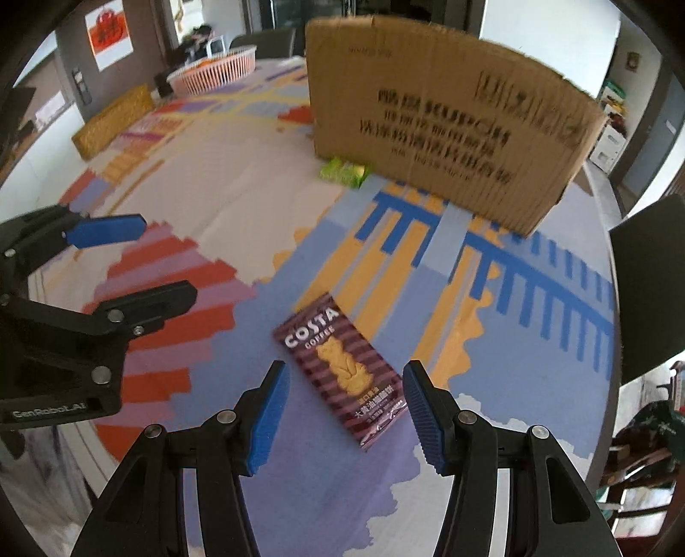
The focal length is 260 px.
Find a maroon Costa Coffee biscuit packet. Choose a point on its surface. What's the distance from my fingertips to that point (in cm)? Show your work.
Where the fingertips would meet: pixel (348, 367), depth ~ 12.9 cm
Maroon Costa Coffee biscuit packet: pixel (350, 375), depth ~ 14.6 cm
Ahead = object depth - fingertip depth = 14.6 - 12.9 = 1.7 cm
Right of the fingertips ~ 0.1 cm
Down from the fingertips ~ 1.0 cm
Total distance = sqrt(ahead**2 + right**2 + down**2) = sqrt(1.7**2 + 0.1**2 + 1.0**2) = 2.0 cm
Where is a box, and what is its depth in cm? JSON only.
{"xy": [448, 113], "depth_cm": 14.7}
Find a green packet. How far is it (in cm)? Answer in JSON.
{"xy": [338, 171], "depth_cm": 22.8}
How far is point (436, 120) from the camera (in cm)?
15.7
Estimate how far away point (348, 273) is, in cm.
18.9
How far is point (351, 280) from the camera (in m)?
0.186
